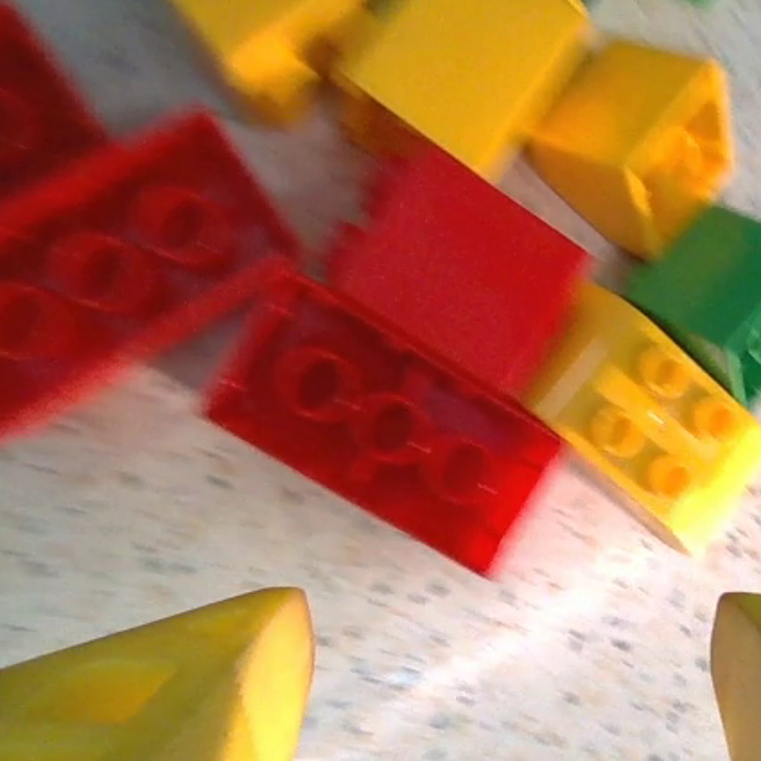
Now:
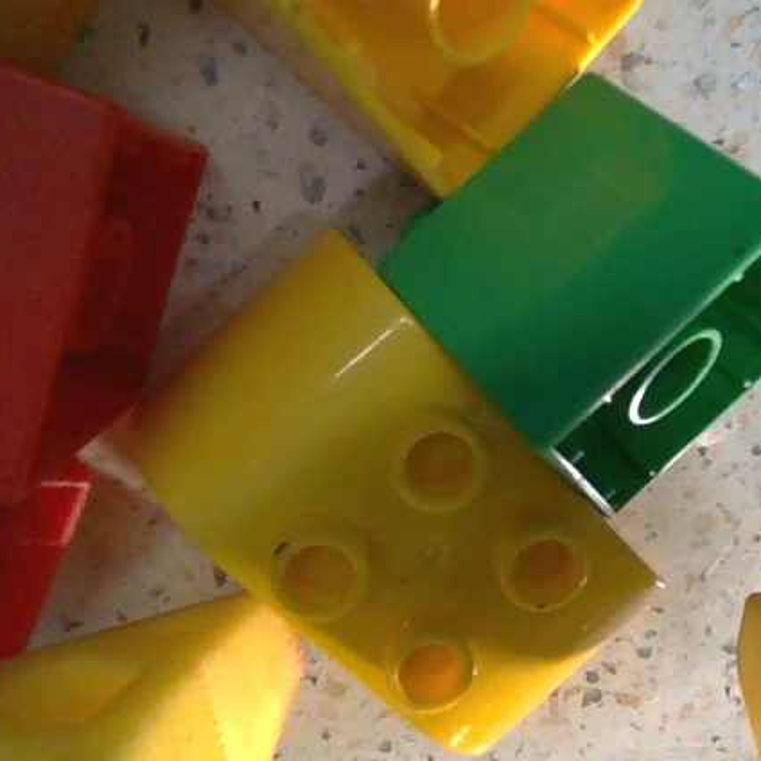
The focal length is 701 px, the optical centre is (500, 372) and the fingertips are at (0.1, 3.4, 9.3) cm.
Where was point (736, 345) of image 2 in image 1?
out of view
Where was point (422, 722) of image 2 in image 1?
[666, 509]
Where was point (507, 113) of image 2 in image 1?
[677, 222]
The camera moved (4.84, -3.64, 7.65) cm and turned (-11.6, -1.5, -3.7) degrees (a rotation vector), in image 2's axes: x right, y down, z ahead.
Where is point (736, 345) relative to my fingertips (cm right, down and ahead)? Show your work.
In image 1: out of view, so can't triangulate
Depth ≈ 8.4 cm
Right of the camera = (x - centre x) × depth / focal length = (736 - 500) × 8.4 / 701 = 2.8 cm
Down from the camera = (y - centre y) × depth / focal length = (345 - 372) × 8.4 / 701 = -0.3 cm
From the fingertips = (right, down, depth) - fingertips = (2.8, -0.3, 8.4) - (0.1, 3.4, 9.3) = (2.7, -3.7, -0.9) cm
Is that point where the fingertips would close? no
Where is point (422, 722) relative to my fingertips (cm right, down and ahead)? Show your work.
In image 1: (666, 509)
Lens distortion: small
With the camera's turn undone = (666, 509) rotated by (11.6, 1.5, 3.7) degrees = (677, 377)
Shift in y = 377 - 722 = -345 px
Pixels from centre = 377 - 372 = 5 px
Depth = (focal length × move down - pixels from centre × move ahead) / shift = (701 × (-3.64) - 5 × 7.65) / (-345) = (-2551.64 - 38.25) / (-345) = -2589.89 / (-345) = 7.5 cm
Right of the camera = (x - centre x) × depth / focal length = (422 - 500) × 7.5 / 701 = -0.8 cm
Down from the camera = (y - centre y) × depth / focal length = (722 - 372) × 7.5 / 701 = 3.7 cm
From the fingertips = (right, down, depth) - fingertips = (-0.8, 3.7, 7.5) - (0.1, 3.4, 9.3) = (-0.9, 0.3, -1.8) cm
Is that point where the fingertips would close? yes
